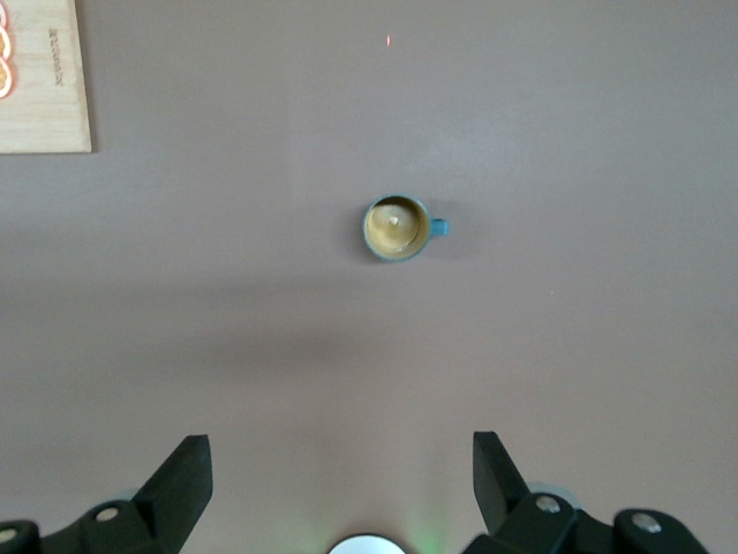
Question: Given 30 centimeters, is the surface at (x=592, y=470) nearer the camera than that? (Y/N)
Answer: N

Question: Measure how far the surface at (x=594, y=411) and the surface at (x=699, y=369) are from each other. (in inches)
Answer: 6.4 inches

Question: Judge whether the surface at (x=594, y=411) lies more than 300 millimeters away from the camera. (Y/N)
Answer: Y

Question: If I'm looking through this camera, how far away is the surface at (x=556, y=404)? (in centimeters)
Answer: 66.6 centimeters

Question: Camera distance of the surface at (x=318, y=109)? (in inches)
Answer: 24.0 inches

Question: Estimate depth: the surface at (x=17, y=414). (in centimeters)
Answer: 68.9 centimeters

